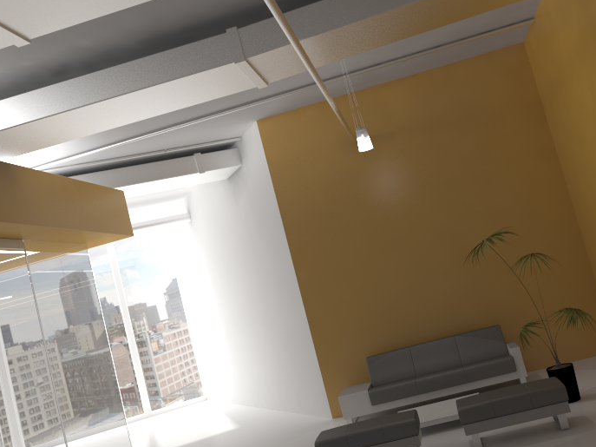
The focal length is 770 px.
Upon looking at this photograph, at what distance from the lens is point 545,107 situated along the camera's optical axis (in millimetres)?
10673

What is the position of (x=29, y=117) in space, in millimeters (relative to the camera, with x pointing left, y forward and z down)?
(2570, 7366, -1012)

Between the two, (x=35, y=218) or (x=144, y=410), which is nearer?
(x=35, y=218)

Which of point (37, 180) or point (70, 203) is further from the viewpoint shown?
point (70, 203)

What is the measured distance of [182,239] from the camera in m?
17.6

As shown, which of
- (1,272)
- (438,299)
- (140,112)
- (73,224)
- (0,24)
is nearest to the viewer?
(0,24)

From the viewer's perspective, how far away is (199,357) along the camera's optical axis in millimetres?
18366

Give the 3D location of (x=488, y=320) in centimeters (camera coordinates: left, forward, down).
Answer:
(-268, 1078, 136)

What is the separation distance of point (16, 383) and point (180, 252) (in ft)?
32.2

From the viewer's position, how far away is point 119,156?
11.6m

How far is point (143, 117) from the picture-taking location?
8137mm

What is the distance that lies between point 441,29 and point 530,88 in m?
2.24

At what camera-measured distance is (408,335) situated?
432 inches

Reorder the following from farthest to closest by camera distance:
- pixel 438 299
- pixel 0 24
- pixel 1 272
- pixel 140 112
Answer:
pixel 438 299 → pixel 1 272 → pixel 140 112 → pixel 0 24

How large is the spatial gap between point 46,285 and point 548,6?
6896 millimetres

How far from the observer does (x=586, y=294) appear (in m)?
10.6

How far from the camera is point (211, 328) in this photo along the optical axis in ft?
55.0

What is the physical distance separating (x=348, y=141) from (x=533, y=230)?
291cm

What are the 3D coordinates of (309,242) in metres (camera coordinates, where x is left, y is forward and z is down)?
(-0.17, 11.28, 0.28)

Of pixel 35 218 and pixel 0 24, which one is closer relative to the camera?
pixel 0 24

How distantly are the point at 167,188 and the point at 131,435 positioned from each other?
556 centimetres

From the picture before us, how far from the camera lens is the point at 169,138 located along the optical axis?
1124cm

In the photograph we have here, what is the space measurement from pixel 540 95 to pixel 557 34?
197 cm
